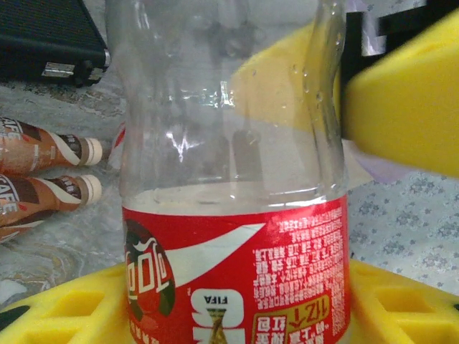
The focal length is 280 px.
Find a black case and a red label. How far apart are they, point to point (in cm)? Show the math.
Black case: pixel (51, 41), depth ≈ 31.1 cm
Red label: pixel (257, 279), depth ≈ 5.4 cm
Offset in the image plane ≈ 26.7 cm
Depth offset = 31.1 − 5.4 = 25.7 cm
Distance = √(offset in the image plane² + depth offset²) = √(26.7² + 25.7²) = 37.1 cm
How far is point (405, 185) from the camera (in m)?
0.66
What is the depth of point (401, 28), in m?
0.13
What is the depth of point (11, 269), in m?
0.24
